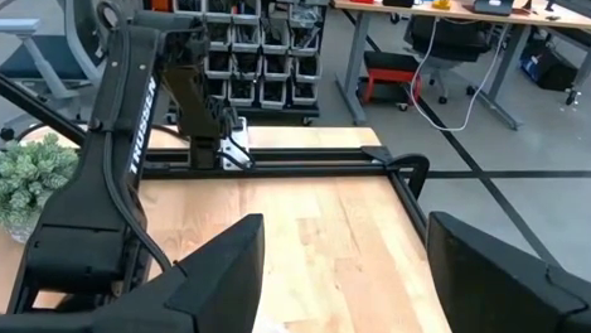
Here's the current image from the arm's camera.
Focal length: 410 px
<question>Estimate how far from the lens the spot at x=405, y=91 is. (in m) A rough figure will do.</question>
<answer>It's 2.95 m away.</answer>
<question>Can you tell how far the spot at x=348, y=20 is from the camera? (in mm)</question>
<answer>Maybe 4399 mm.</answer>
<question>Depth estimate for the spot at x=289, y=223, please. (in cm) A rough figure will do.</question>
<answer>About 69 cm from the camera.</answer>
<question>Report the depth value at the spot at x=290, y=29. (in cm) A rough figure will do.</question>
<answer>Maybe 227 cm.</answer>
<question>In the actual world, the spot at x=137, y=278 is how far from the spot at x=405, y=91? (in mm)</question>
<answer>2868 mm</answer>
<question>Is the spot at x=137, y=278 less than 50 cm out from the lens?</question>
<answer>yes</answer>
